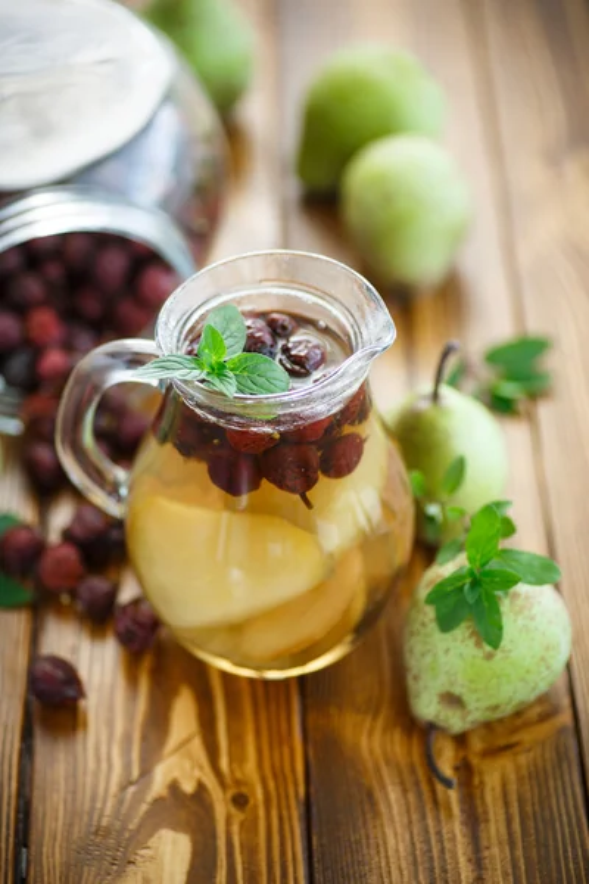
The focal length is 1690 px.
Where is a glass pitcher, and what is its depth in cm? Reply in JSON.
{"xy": [258, 476], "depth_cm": 59.6}
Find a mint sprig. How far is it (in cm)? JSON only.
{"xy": [223, 360], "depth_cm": 57.7}
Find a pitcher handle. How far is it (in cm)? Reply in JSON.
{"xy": [83, 420], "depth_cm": 66.0}
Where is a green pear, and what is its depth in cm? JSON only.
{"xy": [448, 441], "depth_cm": 70.4}
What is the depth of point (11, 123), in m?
0.728
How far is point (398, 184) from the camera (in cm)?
83.3
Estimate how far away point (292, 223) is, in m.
0.884
